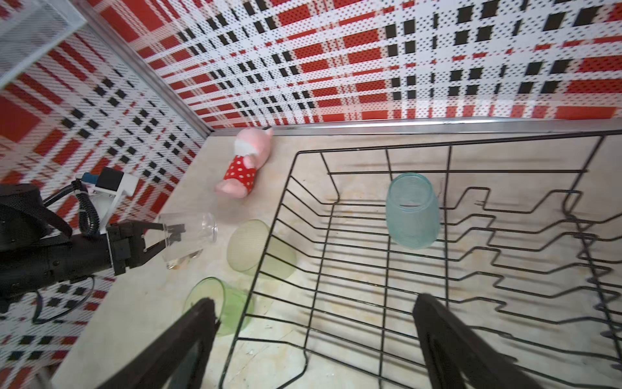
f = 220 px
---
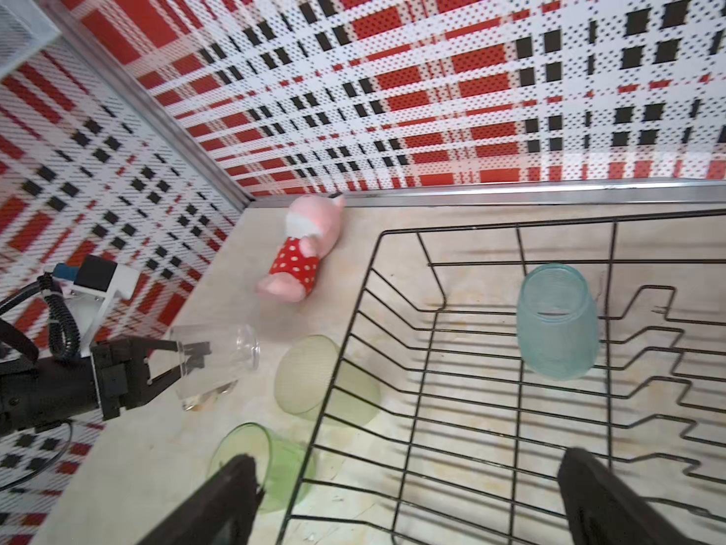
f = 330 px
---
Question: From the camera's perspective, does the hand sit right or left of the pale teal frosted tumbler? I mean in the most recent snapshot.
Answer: left

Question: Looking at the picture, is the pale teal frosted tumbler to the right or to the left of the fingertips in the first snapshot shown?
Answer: right

